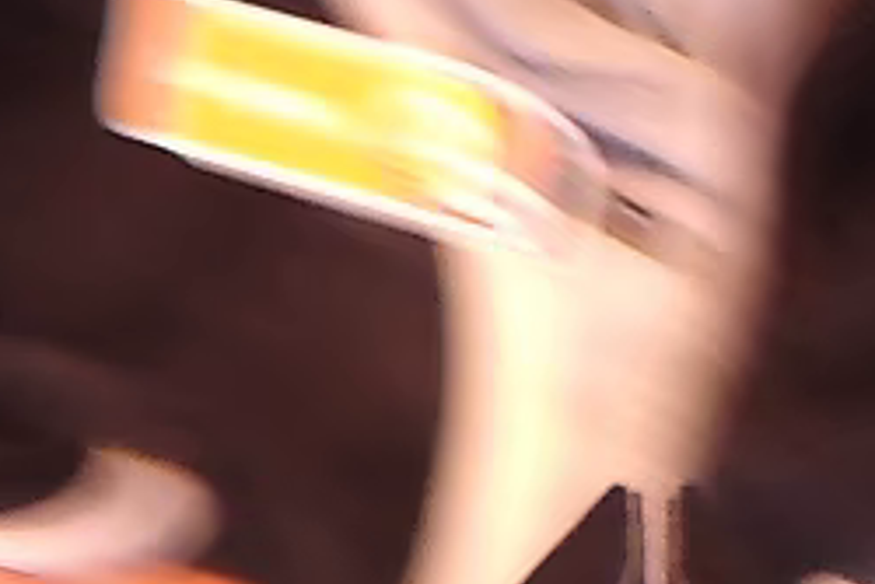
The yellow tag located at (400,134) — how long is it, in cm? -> Around 11.4 centimeters long.
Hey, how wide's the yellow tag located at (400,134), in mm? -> Around 37 millimeters across.
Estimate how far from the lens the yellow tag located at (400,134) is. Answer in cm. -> The depth is 33.1 centimeters.
